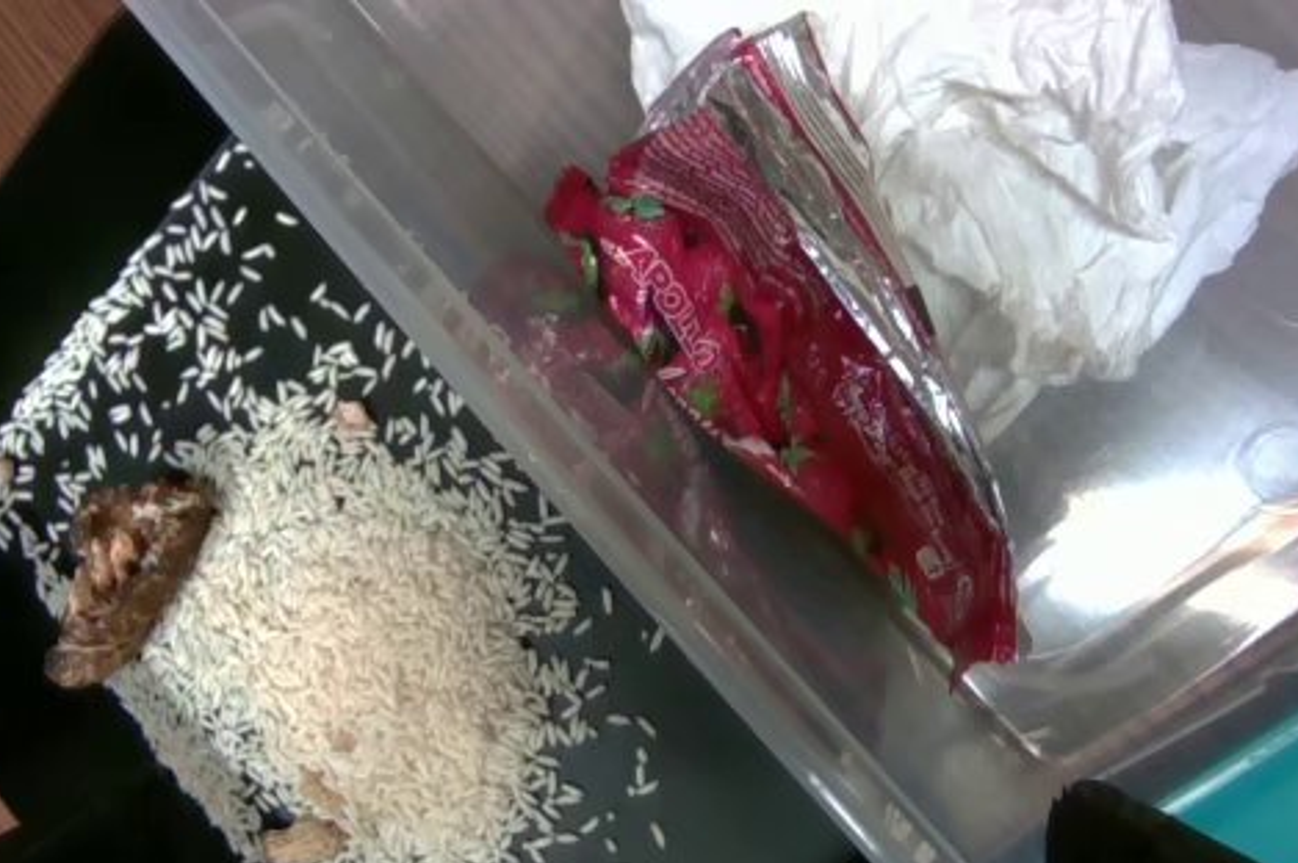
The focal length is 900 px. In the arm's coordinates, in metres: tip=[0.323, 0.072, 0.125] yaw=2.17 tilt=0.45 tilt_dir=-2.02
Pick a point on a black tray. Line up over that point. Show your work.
Black tray: at (125, 142)
Where the gripper would land: (740, 603)
Offset right in the image ≈ -0.157 m
Offset up in the image ≈ 0.113 m
Image right, in the arm's axes = (cos(yaw), sin(yaw)) = (cos(2.17), sin(2.17)) = (-0.564, 0.826)
Image up, in the arm's axes = (-sin(yaw), cos(yaw)) = (-0.826, -0.564)
Move = offset right · image right + offset up · image up = -0.157 · (-0.564, 0.826) + 0.113 · (-0.826, -0.564) = (-0.005, -0.193) m
Goal = tip + move = (0.323, 0.072) + (-0.005, -0.193) = (0.318, -0.121) m
Distance to move = √((-0.005)² + (-0.193)²) = 0.193 m
Lined up to begin with (within 0.02 m)? 0.193 ≥ 0.02, so no
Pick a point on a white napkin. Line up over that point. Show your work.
White napkin: at (1083, 142)
Where the gripper would land: (740, 603)
Offset right in the image ≈ 0.065 m
Offset up in the image ≈ 0.095 m
Image right, in the arm's axes = (cos(yaw), sin(yaw)) = (cos(2.17), sin(2.17)) = (-0.564, 0.826)
Image up, in the arm's axes = (-sin(yaw), cos(yaw)) = (-0.826, -0.564)
Move = offset right · image right + offset up · image up = 0.065 · (-0.564, 0.826) + 0.095 · (-0.826, -0.564) = (-0.115, 0.000) m
Goal = tip + move = (0.323, 0.072) + (-0.115, 0.000) = (0.208, 0.072) m
Distance to move = √((-0.115)² + 0.000²) = 0.115 m
Lined up to begin with (within 0.02 m)? 0.115 ≥ 0.02, so no
